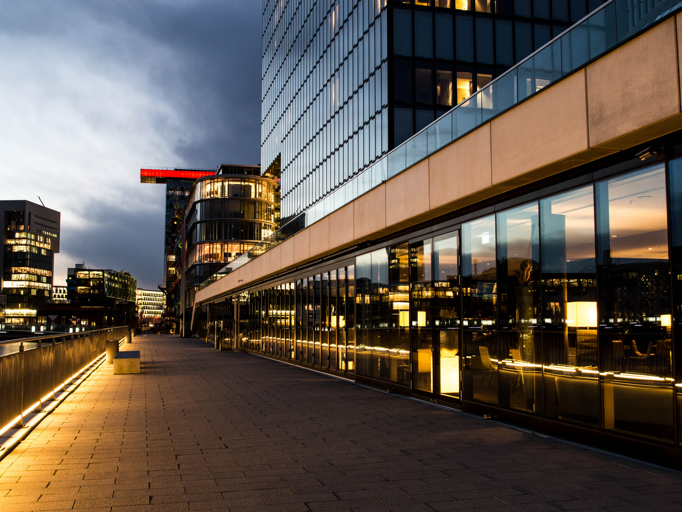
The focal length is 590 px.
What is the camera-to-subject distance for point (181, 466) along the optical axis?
6.66 meters

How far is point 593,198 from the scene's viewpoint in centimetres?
778

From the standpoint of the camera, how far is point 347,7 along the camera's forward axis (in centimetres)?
3334

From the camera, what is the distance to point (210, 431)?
876 cm

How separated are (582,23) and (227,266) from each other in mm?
34618

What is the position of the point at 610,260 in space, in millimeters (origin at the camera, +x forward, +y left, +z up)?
(7402, -3415, -51)

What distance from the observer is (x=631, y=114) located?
6.34 metres

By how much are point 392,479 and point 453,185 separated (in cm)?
552

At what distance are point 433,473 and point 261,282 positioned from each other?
935 inches

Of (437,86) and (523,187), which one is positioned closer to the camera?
(523,187)

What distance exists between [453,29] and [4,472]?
2818 cm

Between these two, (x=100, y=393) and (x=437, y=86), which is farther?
(x=437, y=86)

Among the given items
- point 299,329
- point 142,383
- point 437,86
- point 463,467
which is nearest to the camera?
point 463,467

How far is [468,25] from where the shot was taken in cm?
2928

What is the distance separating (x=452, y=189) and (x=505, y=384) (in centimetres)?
337

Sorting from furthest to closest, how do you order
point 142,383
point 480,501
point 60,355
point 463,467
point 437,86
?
point 437,86 → point 142,383 → point 60,355 → point 463,467 → point 480,501

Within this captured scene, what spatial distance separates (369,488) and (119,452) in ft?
11.5

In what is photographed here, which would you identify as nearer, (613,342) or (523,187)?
(613,342)

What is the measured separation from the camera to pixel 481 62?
2928 cm

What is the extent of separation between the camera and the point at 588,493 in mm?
5510

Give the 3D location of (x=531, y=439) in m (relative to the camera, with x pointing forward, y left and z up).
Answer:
(8.06, -2.62, -2.52)

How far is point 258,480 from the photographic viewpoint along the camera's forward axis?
6.06 metres

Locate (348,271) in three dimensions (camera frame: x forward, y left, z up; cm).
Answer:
(1689, -23, -44)
